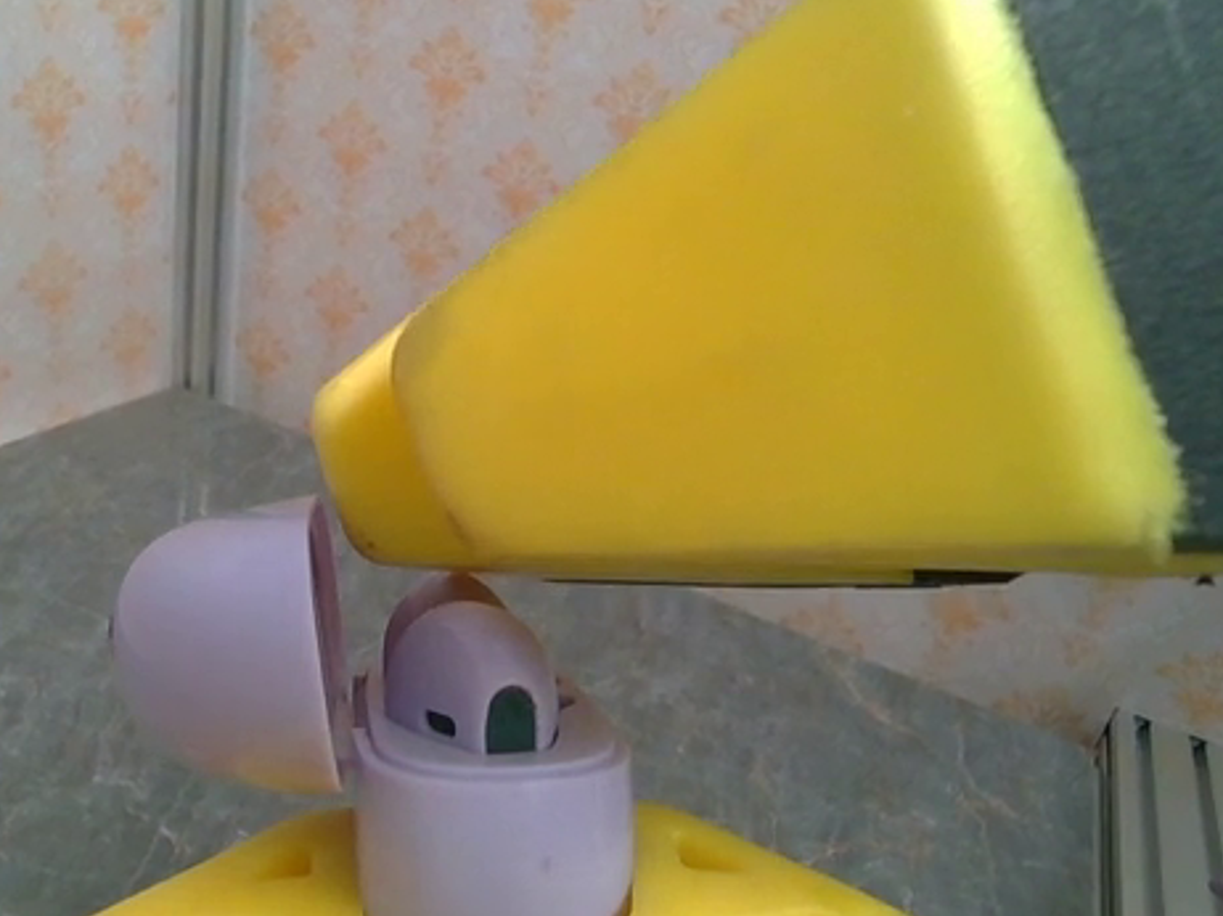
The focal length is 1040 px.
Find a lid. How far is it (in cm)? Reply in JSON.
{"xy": [228, 626], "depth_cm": 6.9}
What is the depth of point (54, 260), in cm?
75.1
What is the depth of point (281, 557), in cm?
7.0
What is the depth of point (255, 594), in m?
0.07
